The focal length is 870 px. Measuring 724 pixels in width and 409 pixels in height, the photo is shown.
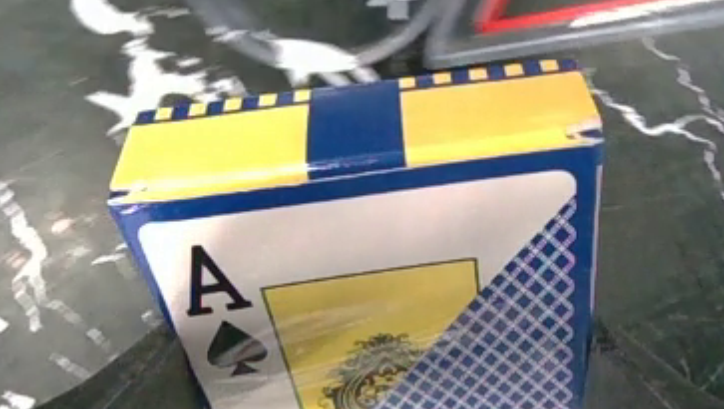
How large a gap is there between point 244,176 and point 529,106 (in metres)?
0.038

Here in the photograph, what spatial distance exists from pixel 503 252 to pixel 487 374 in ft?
0.083

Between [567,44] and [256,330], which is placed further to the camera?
[567,44]

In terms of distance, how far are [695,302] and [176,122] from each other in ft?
0.450

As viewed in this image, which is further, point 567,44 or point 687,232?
point 687,232

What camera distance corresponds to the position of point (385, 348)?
0.427 feet

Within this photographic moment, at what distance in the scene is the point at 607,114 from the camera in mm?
176

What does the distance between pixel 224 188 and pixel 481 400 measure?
0.056m

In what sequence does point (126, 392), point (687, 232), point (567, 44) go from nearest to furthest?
point (126, 392)
point (567, 44)
point (687, 232)

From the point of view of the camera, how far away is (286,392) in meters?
0.136

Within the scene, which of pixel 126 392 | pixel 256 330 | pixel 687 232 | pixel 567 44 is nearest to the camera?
pixel 126 392

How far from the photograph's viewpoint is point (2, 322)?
211mm

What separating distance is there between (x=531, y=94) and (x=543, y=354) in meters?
0.042

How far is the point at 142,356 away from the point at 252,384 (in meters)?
0.019

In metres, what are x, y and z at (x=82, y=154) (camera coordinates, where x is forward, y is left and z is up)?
(0.185, 0.058, 0.010)

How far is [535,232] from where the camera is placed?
0.379 ft

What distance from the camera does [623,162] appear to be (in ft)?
0.598

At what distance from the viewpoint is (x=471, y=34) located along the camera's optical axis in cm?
16.5

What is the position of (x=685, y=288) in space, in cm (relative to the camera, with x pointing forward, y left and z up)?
(20.0, -7.6, -2.0)

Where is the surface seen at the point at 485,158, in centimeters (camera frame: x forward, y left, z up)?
(10.8, -1.6, 0.6)

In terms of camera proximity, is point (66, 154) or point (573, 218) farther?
point (66, 154)

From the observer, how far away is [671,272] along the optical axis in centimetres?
19.7

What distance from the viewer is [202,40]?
170 mm
